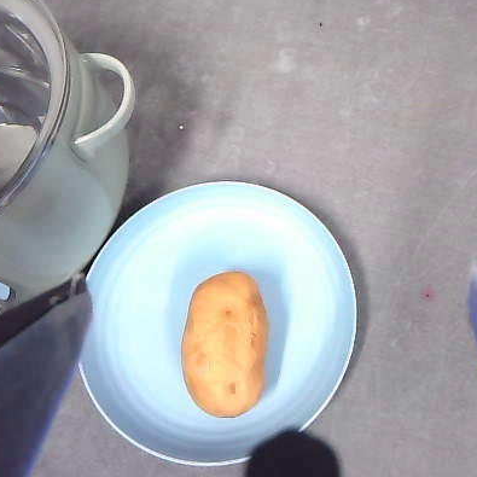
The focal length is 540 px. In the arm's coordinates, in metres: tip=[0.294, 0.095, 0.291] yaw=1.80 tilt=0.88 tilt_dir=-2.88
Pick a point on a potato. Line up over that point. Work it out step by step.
Potato: pixel (227, 325)
Where the gripper would land: (297, 419)
Error right in the image ≈ -0.045 m
Error up in the image ≈ 0.050 m
Image right, in the arm's axes = (cos(yaw), sin(yaw)) = (cos(1.80), sin(1.80)) = (-0.227, 0.974)
Image up, in the arm's axes = (-sin(yaw), cos(yaw)) = (-0.974, -0.227)
Move = error right × image right + error up × image up = -0.045 × (-0.227, 0.974) + 0.050 × (-0.974, -0.227) = (-0.038, -0.055) m
Goal = tip + move = (0.294, 0.095) + (-0.038, -0.055) = (0.256, 0.040) m
Distance to move = √((-0.038)² + (-0.055)²) = 0.067 m
Lined up to begin with (within 0.02 m)? 0.067 ≥ 0.02, so no
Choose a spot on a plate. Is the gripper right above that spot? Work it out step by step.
Plate: pixel (205, 230)
Where the gripper would land: (297, 419)
Error right in the image ≈ -0.073 m
Error up in the image ≈ 0.138 m
Image right, in the arm's axes = (cos(yaw), sin(yaw)) = (cos(1.80), sin(1.80)) = (-0.227, 0.974)
Image up, in the arm's axes = (-sin(yaw), cos(yaw)) = (-0.974, -0.227)
Move = error right × image right + error up × image up = -0.073 × (-0.227, 0.974) + 0.138 × (-0.974, -0.227) = (-0.118, -0.102) m
Goal = tip + move = (0.294, 0.095) + (-0.118, -0.102) = (0.176, -0.007) m
Distance to move = √((-0.118)² + (-0.102)²) = 0.156 m
Lined up (within 0.02 m)? 0.156 ≥ 0.02, so no
